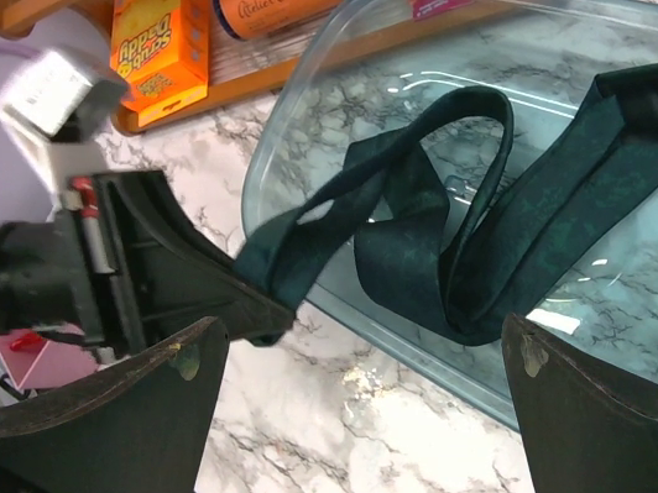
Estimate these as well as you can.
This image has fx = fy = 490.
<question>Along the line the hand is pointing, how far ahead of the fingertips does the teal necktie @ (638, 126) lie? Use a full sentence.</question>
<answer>Looking down the gripper's axis, the fingertips are behind the teal necktie @ (638, 126) by 198 mm.</answer>
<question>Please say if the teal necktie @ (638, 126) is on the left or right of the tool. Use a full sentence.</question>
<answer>To center on the teal necktie @ (638, 126), the arm must translate right.</answer>
